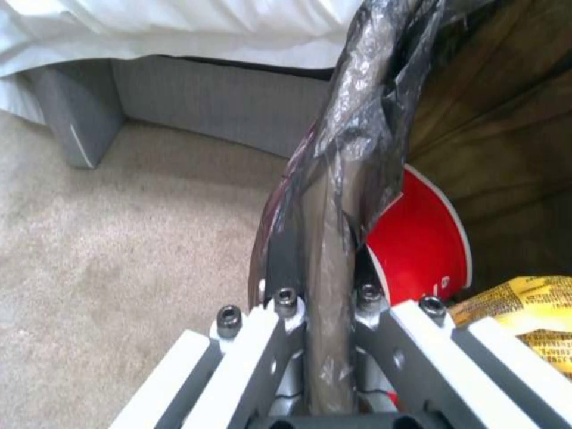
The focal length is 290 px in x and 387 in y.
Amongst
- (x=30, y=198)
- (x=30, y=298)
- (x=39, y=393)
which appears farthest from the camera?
(x=30, y=198)

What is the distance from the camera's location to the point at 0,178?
565 millimetres

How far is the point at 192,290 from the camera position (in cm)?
48.0

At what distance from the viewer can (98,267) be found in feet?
1.59

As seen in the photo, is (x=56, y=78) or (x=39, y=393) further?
(x=56, y=78)

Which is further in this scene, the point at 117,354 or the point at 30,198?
the point at 30,198

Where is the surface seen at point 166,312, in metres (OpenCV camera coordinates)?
(-0.189, 0.114, 0.457)

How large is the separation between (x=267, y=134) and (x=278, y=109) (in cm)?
6.0

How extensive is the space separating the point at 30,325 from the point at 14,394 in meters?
0.07

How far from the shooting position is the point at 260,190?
61.2cm

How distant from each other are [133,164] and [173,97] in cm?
14.0

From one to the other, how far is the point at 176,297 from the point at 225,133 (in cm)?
31.5

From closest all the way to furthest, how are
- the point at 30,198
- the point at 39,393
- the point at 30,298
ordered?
the point at 39,393 → the point at 30,298 → the point at 30,198

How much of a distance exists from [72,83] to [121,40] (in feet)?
0.53

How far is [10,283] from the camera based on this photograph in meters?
0.46

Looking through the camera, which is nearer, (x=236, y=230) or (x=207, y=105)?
(x=236, y=230)

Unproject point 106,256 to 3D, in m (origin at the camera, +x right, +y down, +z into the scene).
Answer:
(-0.311, 0.052, 0.499)

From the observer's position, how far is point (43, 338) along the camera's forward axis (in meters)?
0.42

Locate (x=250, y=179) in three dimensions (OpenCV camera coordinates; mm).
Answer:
(-76, -61, 628)

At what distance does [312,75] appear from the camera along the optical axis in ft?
1.79

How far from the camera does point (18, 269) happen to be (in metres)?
0.47

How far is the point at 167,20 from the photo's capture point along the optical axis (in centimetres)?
40.6

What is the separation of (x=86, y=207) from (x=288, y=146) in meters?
0.41
